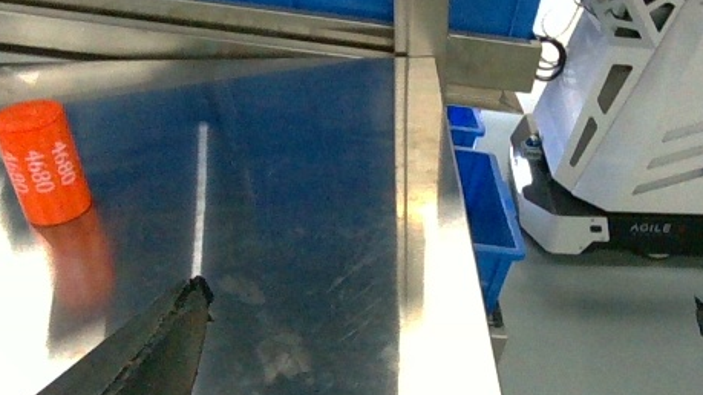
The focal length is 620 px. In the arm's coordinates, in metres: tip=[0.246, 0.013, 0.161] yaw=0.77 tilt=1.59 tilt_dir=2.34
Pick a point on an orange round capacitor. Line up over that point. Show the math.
Orange round capacitor: at (29, 129)
Going straight down, the gripper lands: below the image
Error right in the image ≈ -0.261 m
Error up in the image ≈ 0.293 m
Image right, in the arm's axes = (cos(yaw), sin(yaw)) = (cos(0.77), sin(0.77)) = (0.718, 0.696)
Image up, in the arm's axes = (-sin(yaw), cos(yaw)) = (-0.696, 0.718)
Move = error right × image right + error up × image up = -0.261 × (0.718, 0.696) + 0.293 × (-0.696, 0.718) = (-0.391, 0.029) m
New position = tip + move = (0.246, 0.013) + (-0.391, 0.029) = (-0.145, 0.042) m
Distance to move = √((-0.391)² + 0.029²) = 0.392 m
Lined up before the move (within 0.02 m)? 0.392 ≥ 0.02, so no
